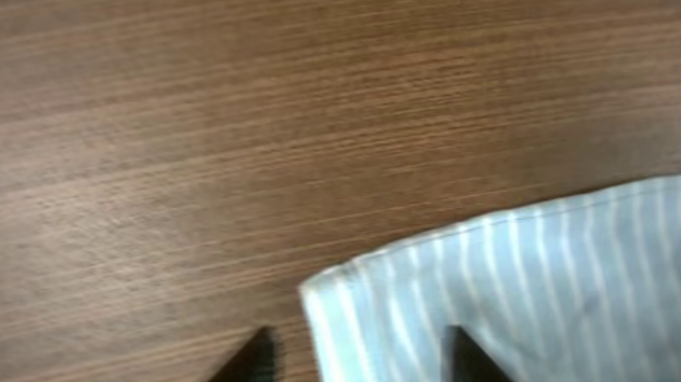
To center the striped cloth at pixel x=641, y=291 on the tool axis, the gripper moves 10.9 centimeters to the right and 5.0 centimeters down.
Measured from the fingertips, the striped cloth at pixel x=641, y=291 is 14.4 centimeters away.
